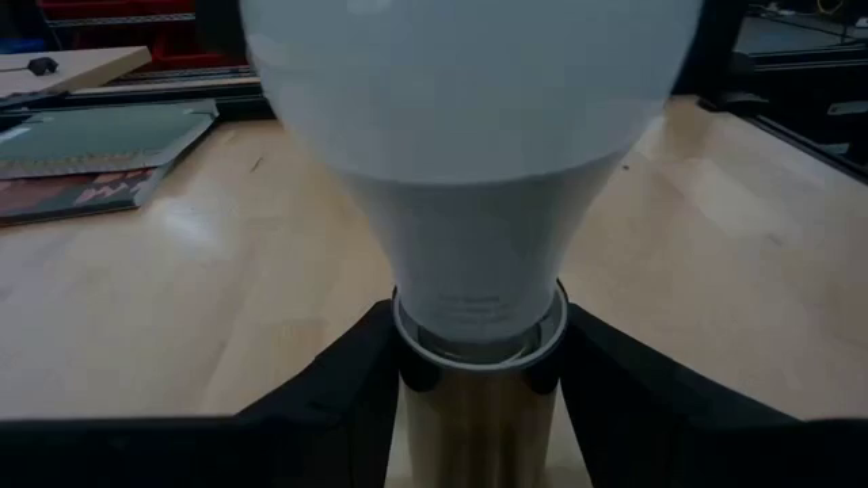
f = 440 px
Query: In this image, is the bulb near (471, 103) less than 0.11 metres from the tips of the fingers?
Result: Yep
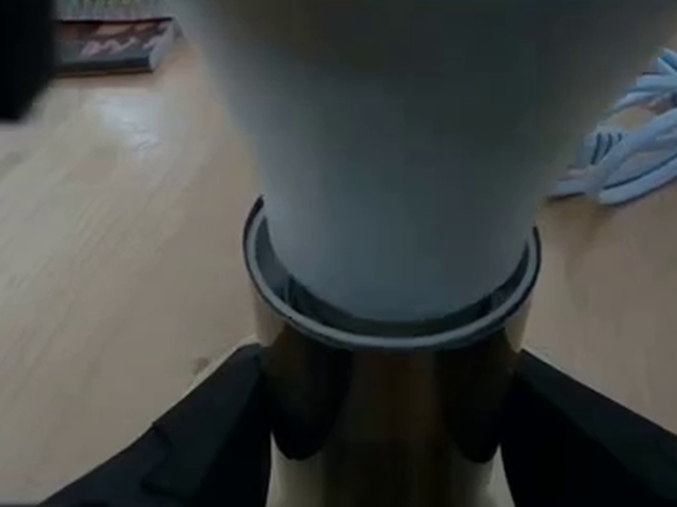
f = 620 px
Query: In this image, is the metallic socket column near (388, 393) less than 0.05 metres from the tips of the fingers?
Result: Yep
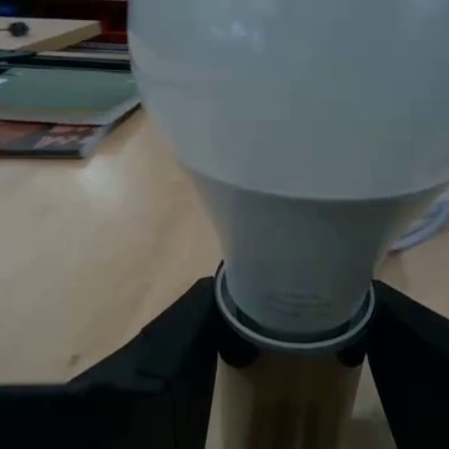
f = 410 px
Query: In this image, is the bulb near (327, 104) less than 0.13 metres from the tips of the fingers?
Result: Yep
